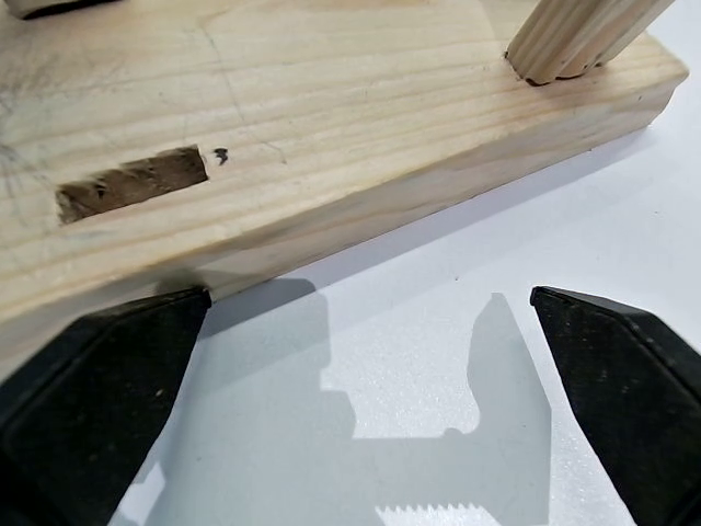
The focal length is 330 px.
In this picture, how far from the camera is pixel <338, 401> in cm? 10.0 cm
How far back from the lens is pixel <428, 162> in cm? 9.7 cm
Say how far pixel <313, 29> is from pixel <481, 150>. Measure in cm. 6.8 cm
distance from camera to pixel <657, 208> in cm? 13.7 cm
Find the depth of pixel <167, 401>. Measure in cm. 7.4 cm
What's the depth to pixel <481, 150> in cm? 10.5 cm
